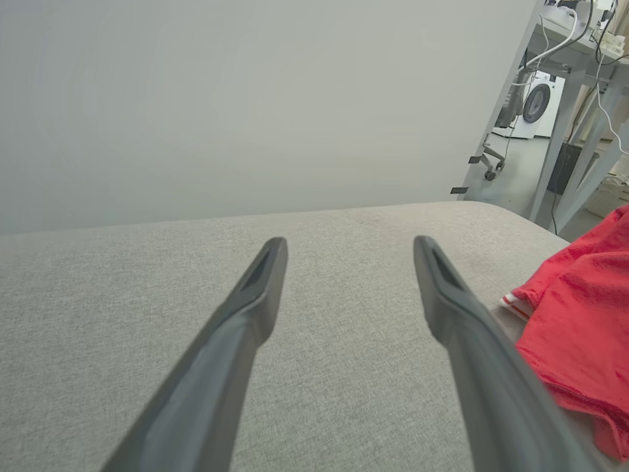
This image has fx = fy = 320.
the spot at (x=44, y=391) camera depth - 7.6 inches.
straight-line distance the garment near (x=625, y=334) to the spot at (x=100, y=233) - 20.6 inches.
the spot at (x=434, y=402) distance from lens - 8.8 inches.
